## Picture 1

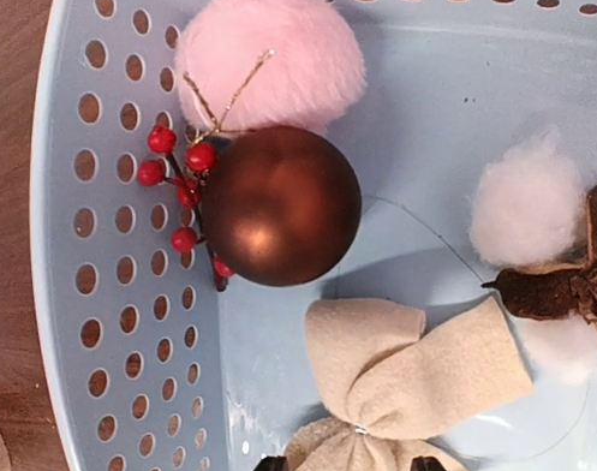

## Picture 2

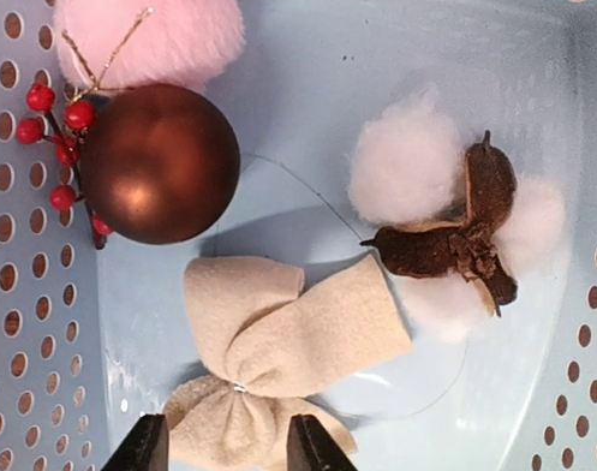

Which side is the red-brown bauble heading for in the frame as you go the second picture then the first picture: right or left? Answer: right
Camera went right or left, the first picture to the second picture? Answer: right
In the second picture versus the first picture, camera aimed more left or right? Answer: right
